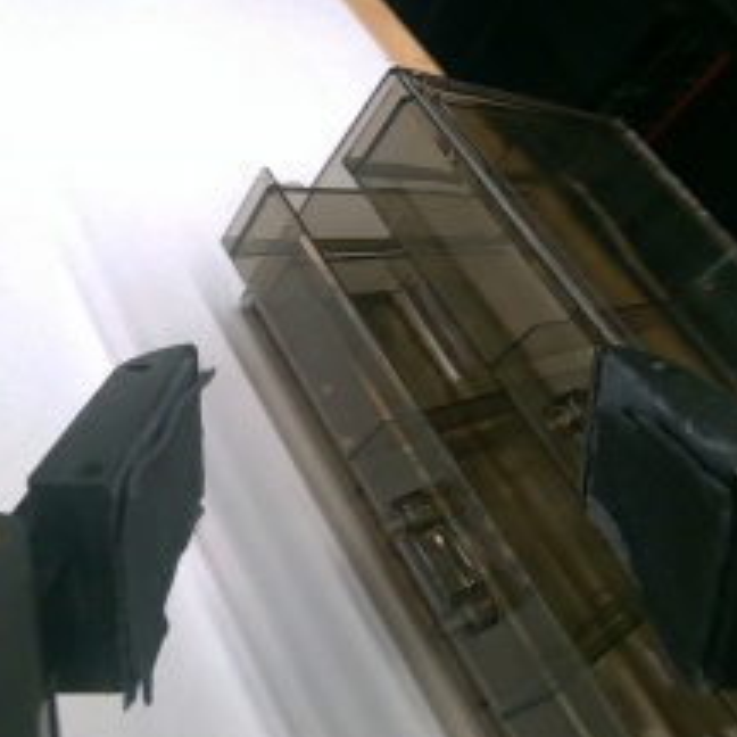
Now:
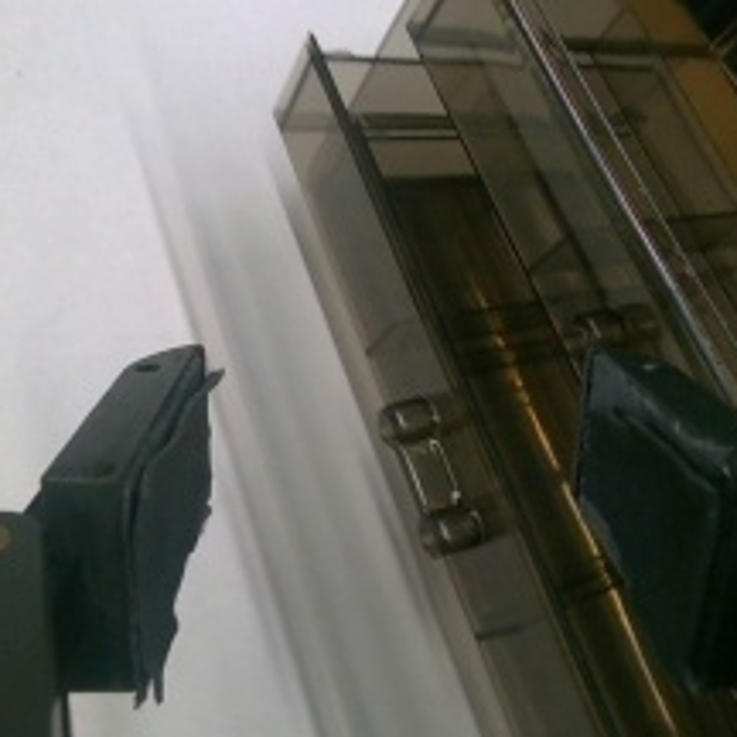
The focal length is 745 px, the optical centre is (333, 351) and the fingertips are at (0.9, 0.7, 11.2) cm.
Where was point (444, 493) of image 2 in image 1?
[457, 578]
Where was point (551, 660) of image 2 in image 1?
[574, 730]
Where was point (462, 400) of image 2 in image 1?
[465, 480]
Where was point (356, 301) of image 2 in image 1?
[328, 411]
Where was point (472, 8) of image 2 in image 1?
[400, 145]
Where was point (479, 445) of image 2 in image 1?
[486, 519]
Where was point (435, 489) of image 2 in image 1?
[448, 575]
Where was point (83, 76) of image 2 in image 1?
[12, 217]
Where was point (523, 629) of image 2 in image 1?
[543, 702]
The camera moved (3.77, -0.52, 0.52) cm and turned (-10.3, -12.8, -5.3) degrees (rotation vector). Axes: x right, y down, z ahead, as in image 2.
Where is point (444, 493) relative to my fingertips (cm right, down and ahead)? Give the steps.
In image 1: (457, 578)
Lens distortion: small
Corrected for the turn = (457, 578) rotated by (10.3, 12.8, 5.3) degrees = (613, 465)
Disparity in x = 613 − 444 = 169 px
Pixels from centre = 613 − 333 = 280 px
Depth = (focal length × move right − pixels from centre × move ahead) ÷ disparity = (745 × 3.77 − 280 × 0.52) ÷ 169 = (2808.65 − 145.6) ÷ 169 = 2663.05 ÷ 169 = 15.8 cm
Right of the camera = (x − centre x) × depth ÷ focal length = (444 − 333) × 15.8 ÷ 745 = 2.4 cm
Down from the camera = (y − centre y) × depth ÷ focal length = (493 − 351) × 15.8 ÷ 745 = 3.0 cm
From the fingertips = (right, down, depth) − fingertips = (2.4, 3.0, 15.8) − (0.9, 0.7, 11.2) = (1.5, 2.3, 4.6) cm
Would the fingertips close on that exact spot? no
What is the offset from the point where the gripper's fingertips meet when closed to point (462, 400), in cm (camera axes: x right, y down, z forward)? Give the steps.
In image 1: (465, 480)
Lens distortion: small
Corrected for the turn = (465, 480) rotated by (10.3, 12.8, 5.3) degrees = (636, 369)
Disparity in x = 636 − 462 = 174 px
Pixels from centre = 636 − 333 = 303 px
Depth = (focal length × move right − pixels from centre × move ahead) ÷ disparity = (745 × 3.77 − 303 × 0.52) ÷ 174 = (2808.65 − 157.56) ÷ 174 = 2651.09 ÷ 174 = 15.2 cm
Right of the camera = (x − centre x) × depth ÷ focal length = (462 − 333) × 15.2 ÷ 745 = 2.6 cm
Down from the camera = (y − centre y) × depth ÷ focal length = (400 − 351) × 15.2 ÷ 745 = 1.0 cm
From the fingertips = (right, down, depth) − fingertips = (2.6, 1.0, 15.2) − (0.9, 0.7, 11.2) = (1.7, 0.3, 4.0) cm
Would the fingertips close on that exact spot? no
